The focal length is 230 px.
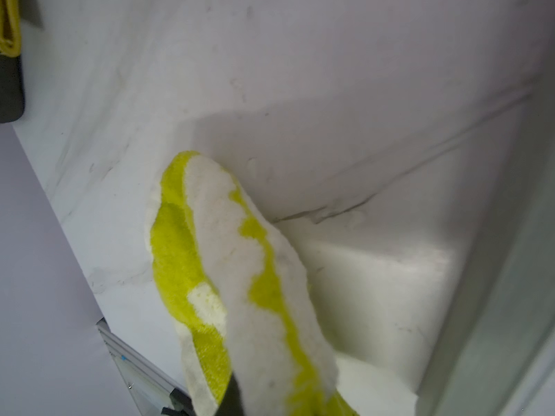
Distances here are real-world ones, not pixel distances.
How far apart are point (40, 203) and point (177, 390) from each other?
31.6 centimetres

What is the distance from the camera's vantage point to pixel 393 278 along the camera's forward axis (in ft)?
0.355

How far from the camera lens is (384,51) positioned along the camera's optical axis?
0.078 metres

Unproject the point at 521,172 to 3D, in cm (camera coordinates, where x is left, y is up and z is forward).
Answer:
(-7.6, 1.0, 7.3)

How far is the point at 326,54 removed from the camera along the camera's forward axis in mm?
87

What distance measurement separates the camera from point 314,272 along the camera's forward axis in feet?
0.426

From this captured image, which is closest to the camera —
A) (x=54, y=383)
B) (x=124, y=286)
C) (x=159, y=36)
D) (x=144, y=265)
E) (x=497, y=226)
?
(x=497, y=226)

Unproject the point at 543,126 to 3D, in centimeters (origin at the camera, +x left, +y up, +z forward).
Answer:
(-7.6, 2.2, 6.7)

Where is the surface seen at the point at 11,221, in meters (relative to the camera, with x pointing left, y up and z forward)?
(0.354, -0.016, 0.305)

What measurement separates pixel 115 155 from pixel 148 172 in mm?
43

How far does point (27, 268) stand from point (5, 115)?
21.6cm

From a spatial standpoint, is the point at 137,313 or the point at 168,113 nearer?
the point at 168,113

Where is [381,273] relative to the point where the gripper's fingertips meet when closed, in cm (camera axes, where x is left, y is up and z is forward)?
(-5.0, 2.1, 1.4)

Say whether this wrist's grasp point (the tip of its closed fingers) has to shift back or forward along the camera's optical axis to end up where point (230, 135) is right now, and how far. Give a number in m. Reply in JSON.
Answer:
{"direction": "forward", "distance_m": 0.027}

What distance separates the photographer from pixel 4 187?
0.958 ft

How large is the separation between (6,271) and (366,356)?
1.535ft

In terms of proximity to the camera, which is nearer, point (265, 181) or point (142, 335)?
point (265, 181)

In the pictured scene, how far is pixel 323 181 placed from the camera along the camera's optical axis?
10.7 cm

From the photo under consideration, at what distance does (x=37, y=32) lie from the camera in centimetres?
18.4

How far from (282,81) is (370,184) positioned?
0.055 m

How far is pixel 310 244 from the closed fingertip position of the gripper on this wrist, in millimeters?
46

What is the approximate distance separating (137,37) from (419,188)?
0.163 meters

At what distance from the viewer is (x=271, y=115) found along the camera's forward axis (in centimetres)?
10.7

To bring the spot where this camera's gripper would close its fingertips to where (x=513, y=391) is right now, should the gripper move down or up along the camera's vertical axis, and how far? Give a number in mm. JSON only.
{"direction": "down", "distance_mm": 22}

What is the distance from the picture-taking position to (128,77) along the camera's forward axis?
0.147m

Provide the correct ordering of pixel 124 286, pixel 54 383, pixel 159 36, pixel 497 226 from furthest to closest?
pixel 54 383 → pixel 124 286 → pixel 159 36 → pixel 497 226

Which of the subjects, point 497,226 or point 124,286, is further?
point 124,286
